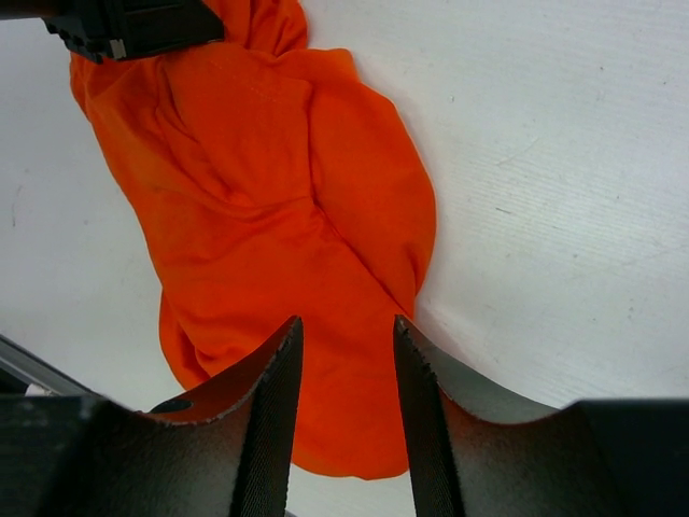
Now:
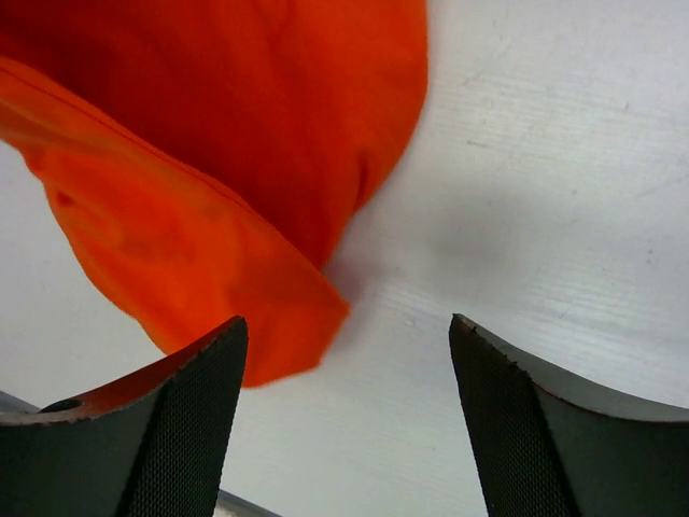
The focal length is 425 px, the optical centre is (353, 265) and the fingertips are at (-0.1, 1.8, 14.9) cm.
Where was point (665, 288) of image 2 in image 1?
[641, 339]
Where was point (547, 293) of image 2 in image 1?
[548, 335]
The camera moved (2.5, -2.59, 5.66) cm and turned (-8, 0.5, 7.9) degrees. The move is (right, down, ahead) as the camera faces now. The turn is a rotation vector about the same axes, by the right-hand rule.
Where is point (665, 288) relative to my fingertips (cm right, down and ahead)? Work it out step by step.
Match in image 1: (641, 339)
Lens distortion: small
Corrected for the turn = (641, 339) rotated by (8, -0.5, -7.9) degrees = (637, 240)
Disparity in y = 240 − 288 = -48 px
Pixels from centre = 240 − 265 = -25 px
Depth = (focal length × move down − pixels from centre × move ahead) / disparity = (425 × (-2.59) − (-25) × 5.66) / (-48) = (-1100.75 − (-141.5)) / (-48) = -959.25 / (-48) = 20.0 cm
Right of the camera ≈ 14.9 cm
Down from the camera ≈ 1.1 cm
From the fingertips = (right, down, depth) − fingertips = (14.9, 1.1, 20.0) − (-0.1, 1.8, 14.9) = (15.0, -0.7, 5.1) cm
Would the fingertips close on that exact spot? no
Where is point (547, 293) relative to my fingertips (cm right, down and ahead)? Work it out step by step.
Match in image 1: (548, 335)
Lens distortion: small
Corrected for the turn = (548, 335) rotated by (8, -0.5, -7.9) degrees = (545, 248)
Disparity in y = 248 − 293 = -45 px
Pixels from centre = 248 − 265 = -17 px
Depth = (focal length × move down − pixels from centre × move ahead) / disparity = (425 × (-2.59) − (-17) × 5.66) / (-45) = (-1100.75 − (-96.22)) / (-45) = -1004.53 / (-45) = 22.3 cm
Right of the camera = (x − centre x) × depth / focal length = (547 − 353) × 22.3 / 425 = 10.2 cm
Down from the camera = (y − centre y) × depth / focal length = (293 − 265) × 22.3 / 425 = 1.5 cm
From the fingertips = (right, down, depth) − fingertips = (10.2, 1.5, 22.3) − (-0.1, 1.8, 14.9) = (10.3, -0.3, 7.4) cm
Would the fingertips close on that exact spot? no
